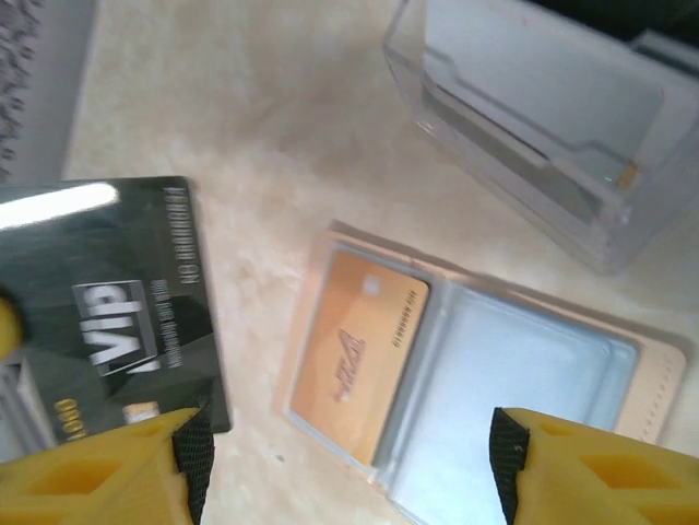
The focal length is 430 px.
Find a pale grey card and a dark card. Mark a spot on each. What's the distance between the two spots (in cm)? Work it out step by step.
Pale grey card: at (546, 82), depth ≈ 12.4 cm
Dark card: at (109, 306), depth ≈ 11.7 cm
Difference across the image ≈ 13.9 cm
Depth difference = 12.4 − 11.7 = 0.7 cm
Distance = √(difference across the image² + depth difference²) = √(13.9² + 0.7²) = 13.9 cm
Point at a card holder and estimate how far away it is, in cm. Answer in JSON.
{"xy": [524, 120], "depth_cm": 13.7}
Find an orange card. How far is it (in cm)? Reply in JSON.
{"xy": [356, 351], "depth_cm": 19.8}
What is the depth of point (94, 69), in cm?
46.2
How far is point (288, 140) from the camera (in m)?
0.25
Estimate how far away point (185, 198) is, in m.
0.11
